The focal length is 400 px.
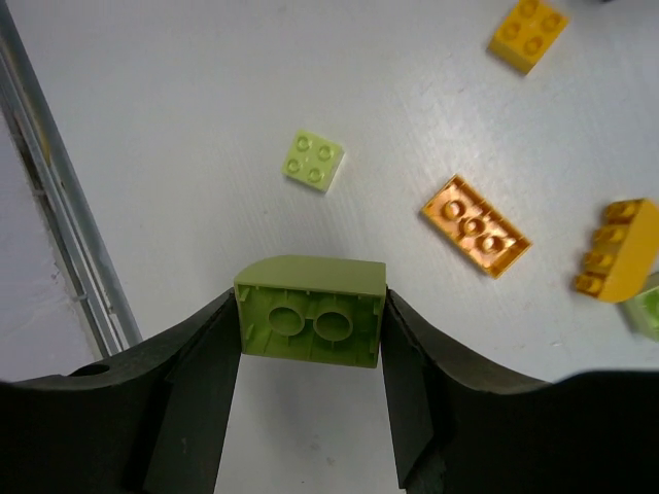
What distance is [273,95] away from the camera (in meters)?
0.290

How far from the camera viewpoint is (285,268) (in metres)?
0.153

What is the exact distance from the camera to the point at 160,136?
307 millimetres

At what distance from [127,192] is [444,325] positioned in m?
0.260

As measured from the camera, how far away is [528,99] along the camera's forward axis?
0.261 meters

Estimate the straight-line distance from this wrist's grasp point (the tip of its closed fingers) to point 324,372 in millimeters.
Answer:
162

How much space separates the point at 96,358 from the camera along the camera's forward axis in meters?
0.323

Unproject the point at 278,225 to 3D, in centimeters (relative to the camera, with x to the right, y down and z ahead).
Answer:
(-3.7, -2.0, 29.5)

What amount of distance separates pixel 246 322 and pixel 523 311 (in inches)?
8.08

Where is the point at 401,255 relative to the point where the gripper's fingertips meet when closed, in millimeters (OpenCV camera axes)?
(56, -15, 132)

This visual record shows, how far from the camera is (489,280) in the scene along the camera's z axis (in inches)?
10.71

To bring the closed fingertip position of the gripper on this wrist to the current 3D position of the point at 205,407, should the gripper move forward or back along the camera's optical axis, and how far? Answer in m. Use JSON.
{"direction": "back", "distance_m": 0.049}

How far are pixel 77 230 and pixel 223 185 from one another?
0.136m

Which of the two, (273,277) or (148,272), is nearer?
(273,277)

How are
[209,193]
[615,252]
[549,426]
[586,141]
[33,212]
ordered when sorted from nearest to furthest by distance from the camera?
1. [549,426]
2. [615,252]
3. [586,141]
4. [209,193]
5. [33,212]

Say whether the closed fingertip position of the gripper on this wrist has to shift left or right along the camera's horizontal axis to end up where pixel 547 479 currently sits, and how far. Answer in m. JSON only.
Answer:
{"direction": "right", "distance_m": 0.030}

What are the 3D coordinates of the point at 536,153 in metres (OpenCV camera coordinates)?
(0.135, -0.065, 0.262)

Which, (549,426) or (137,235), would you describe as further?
(137,235)

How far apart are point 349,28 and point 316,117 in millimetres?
65

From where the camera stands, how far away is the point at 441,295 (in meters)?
0.278

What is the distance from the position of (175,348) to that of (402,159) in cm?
22.3

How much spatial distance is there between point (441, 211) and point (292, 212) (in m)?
0.104

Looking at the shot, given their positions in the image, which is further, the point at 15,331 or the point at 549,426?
the point at 15,331

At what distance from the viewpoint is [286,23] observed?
0.936 ft

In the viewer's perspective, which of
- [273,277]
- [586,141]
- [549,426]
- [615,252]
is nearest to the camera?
[549,426]

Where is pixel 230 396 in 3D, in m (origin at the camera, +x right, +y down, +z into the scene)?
(-0.031, 0.045, 0.126)

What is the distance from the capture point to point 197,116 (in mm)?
301
